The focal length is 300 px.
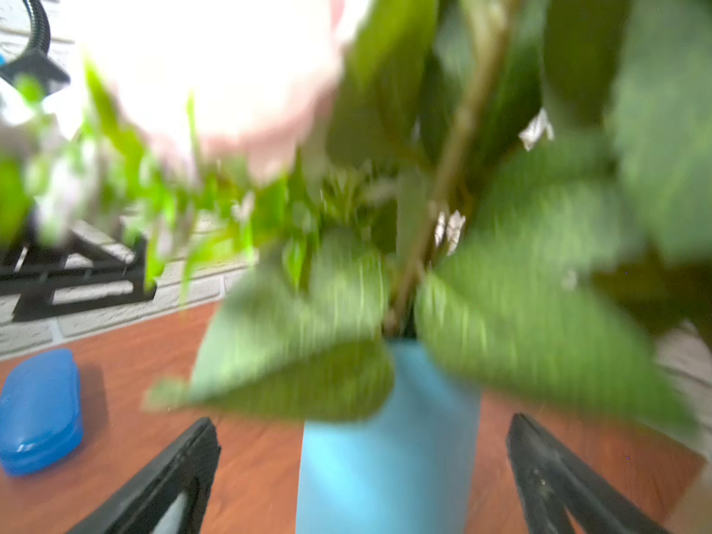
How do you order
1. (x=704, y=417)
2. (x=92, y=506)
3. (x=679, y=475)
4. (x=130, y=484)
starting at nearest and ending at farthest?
1. (x=130, y=484)
2. (x=92, y=506)
3. (x=679, y=475)
4. (x=704, y=417)

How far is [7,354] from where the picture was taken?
478mm

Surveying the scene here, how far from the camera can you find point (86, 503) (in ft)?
0.87

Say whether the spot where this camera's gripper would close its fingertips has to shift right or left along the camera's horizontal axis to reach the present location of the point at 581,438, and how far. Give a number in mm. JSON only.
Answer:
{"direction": "right", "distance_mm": 246}

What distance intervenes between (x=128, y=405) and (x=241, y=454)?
16.6 cm

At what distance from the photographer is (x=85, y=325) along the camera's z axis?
53.4 cm

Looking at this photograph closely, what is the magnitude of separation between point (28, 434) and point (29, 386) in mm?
79

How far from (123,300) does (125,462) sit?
0.536 ft

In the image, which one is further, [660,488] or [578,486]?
[660,488]

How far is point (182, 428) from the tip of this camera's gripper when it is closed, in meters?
0.33

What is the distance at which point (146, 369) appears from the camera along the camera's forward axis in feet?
1.39

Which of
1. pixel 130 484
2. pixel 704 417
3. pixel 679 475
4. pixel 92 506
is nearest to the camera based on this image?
pixel 130 484

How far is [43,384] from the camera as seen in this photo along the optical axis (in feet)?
1.11

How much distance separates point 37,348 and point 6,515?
33.7 cm

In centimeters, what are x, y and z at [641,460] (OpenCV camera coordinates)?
(29.1, 18.4, 30.4)

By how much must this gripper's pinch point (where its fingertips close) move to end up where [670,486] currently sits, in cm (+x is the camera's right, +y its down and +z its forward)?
(29.7, 14.5, 18.7)

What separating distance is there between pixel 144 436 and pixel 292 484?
173mm

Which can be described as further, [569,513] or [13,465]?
[13,465]

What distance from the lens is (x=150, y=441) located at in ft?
1.05

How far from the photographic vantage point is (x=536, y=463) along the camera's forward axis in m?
0.08

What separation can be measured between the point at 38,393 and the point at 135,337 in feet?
0.54

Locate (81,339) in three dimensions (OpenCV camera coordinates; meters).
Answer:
(-0.428, 0.106, 0.481)

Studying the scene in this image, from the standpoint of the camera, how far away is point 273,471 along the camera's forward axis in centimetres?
29.1

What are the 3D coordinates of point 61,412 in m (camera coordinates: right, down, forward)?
(-0.292, 0.135, 0.307)

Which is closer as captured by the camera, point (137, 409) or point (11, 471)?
point (11, 471)

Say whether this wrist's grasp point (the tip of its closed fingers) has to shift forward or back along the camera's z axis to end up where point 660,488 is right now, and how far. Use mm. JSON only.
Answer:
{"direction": "forward", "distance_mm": 184}

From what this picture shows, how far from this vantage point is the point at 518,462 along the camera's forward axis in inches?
3.64
